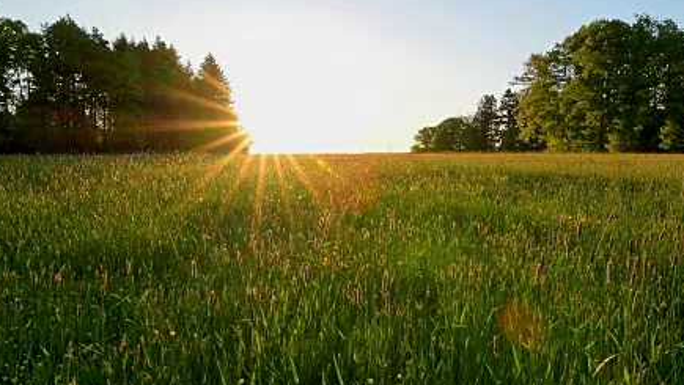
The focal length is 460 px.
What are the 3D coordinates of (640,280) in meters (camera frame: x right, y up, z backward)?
(1.76, -0.52, -2.62)

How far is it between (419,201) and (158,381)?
5.09 m

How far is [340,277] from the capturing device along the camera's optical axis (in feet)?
9.86

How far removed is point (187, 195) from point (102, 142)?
1813 inches

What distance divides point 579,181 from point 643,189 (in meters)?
1.61

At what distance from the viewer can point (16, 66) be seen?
46.3 meters

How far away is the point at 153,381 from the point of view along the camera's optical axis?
5.66ft

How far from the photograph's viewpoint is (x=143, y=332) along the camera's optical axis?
2.27 m

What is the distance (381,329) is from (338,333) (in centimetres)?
25

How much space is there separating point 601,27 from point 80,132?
59.0m

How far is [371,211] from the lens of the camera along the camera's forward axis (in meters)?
5.77

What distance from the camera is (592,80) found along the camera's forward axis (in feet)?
179

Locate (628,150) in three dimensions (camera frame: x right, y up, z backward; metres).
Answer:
(33.11, 4.88, -51.72)

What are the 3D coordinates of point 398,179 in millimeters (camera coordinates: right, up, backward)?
(1227, 265, -9759)

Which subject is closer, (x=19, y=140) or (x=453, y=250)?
(x=453, y=250)

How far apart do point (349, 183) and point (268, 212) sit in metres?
3.66

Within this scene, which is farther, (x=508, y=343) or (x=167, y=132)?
(x=167, y=132)

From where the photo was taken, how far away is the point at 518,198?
682 centimetres

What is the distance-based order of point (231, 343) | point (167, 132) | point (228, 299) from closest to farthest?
point (231, 343) < point (228, 299) < point (167, 132)

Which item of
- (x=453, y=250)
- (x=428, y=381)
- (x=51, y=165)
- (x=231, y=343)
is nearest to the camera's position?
(x=428, y=381)

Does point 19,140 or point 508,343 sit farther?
point 19,140

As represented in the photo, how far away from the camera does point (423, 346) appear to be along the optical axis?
1.92 metres

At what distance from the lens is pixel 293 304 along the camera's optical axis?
8.13 feet
